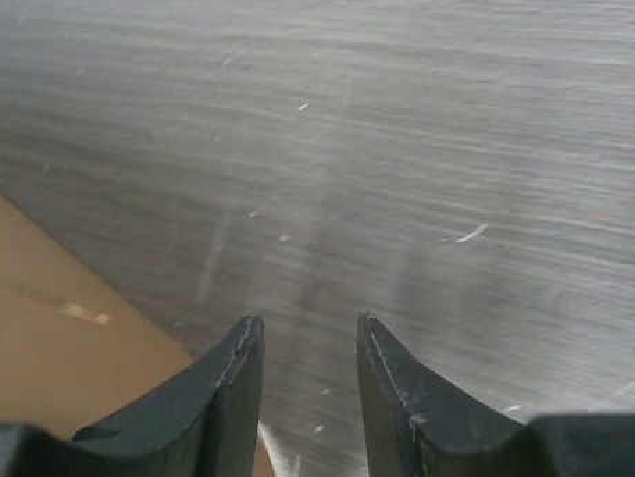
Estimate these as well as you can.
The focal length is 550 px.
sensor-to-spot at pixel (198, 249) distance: 28.2 centimetres
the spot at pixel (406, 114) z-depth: 24.5 centimetres
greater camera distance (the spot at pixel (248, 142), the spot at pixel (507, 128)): the spot at pixel (248, 142)
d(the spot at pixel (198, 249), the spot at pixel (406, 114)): 12.4 centimetres
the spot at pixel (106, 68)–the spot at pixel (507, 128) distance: 22.9 centimetres
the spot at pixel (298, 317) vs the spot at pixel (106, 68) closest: the spot at pixel (298, 317)
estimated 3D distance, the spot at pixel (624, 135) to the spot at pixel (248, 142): 16.7 centimetres
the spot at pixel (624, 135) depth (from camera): 20.9 centimetres
